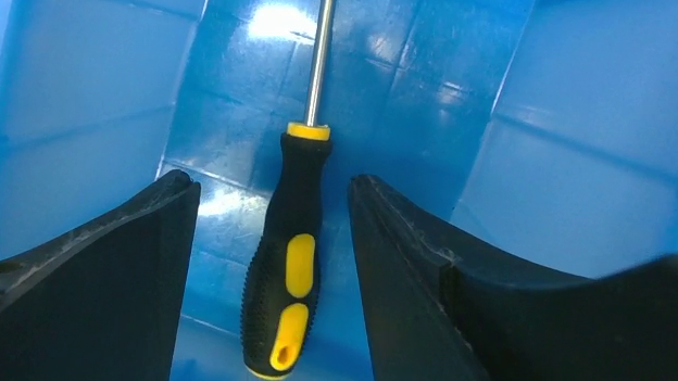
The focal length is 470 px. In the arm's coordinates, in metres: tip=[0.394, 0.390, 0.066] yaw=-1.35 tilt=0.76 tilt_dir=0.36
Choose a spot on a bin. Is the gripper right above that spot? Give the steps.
Bin: pixel (96, 59)
Spot straight below the gripper: (282, 160)
Error right in the image ≈ -0.044 m
Error up in the image ≈ 0.038 m
Image right, in the arm's axes = (cos(yaw), sin(yaw)) = (cos(-1.35), sin(-1.35)) = (0.219, -0.976)
Image up, in the arm's axes = (-sin(yaw), cos(yaw)) = (0.976, 0.219)
Move = error right × image right + error up × image up = -0.044 × (0.219, -0.976) + 0.038 × (0.976, 0.219) = (0.027, 0.051) m
Target = tip + move = (0.394, 0.390) + (0.027, 0.051) = (0.421, 0.441) m
Length of the move = √(0.027² + 0.051²) = 0.058 m
Lined up (within 0.02 m)? 0.058 ≥ 0.02, so no
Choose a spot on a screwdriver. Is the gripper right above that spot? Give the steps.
Screwdriver: pixel (302, 188)
Spot straight below the gripper: (282, 160)
Error right in the image ≈ 0.008 m
Error up in the image ≈ -0.010 m
Image right, in the arm's axes = (cos(yaw), sin(yaw)) = (cos(-1.35), sin(-1.35)) = (0.219, -0.976)
Image up, in the arm's axes = (-sin(yaw), cos(yaw)) = (0.976, 0.219)
Move = error right × image right + error up × image up = 0.008 × (0.219, -0.976) + (-0.010) × (0.976, 0.219) = (-0.008, -0.010) m
Target = tip + move = (0.394, 0.390) + (-0.008, -0.010) = (0.386, 0.380) m
Length of the move = √((-0.008)² + (-0.010)²) = 0.013 m
Lined up (within 0.02 m)? 0.013 < 0.02, so yes
